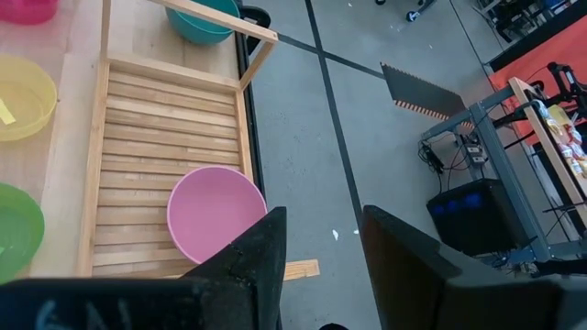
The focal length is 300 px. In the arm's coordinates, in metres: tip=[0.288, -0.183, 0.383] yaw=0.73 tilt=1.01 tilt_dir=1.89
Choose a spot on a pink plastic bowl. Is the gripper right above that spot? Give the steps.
Pink plastic bowl: pixel (216, 206)
Going straight down, the gripper lands at: (147, 304)
Offset right in the image ≈ 0.068 m
Offset up in the image ≈ 0.147 m
Image right, in the arm's axes = (cos(yaw), sin(yaw)) = (cos(0.73), sin(0.73)) = (0.745, 0.667)
Image up, in the arm's axes = (-sin(yaw), cos(yaw)) = (-0.667, 0.745)
Move = offset right × image right + offset up × image up = 0.068 × (0.745, 0.667) + 0.147 × (-0.667, 0.745) = (-0.047, 0.155) m
Target = tip + move = (0.288, -0.183) + (-0.047, 0.155) = (0.241, -0.028) m
Distance to move = √((-0.047)² + 0.155²) = 0.162 m
Lined up (within 0.02 m)? 0.162 ≥ 0.02, so no
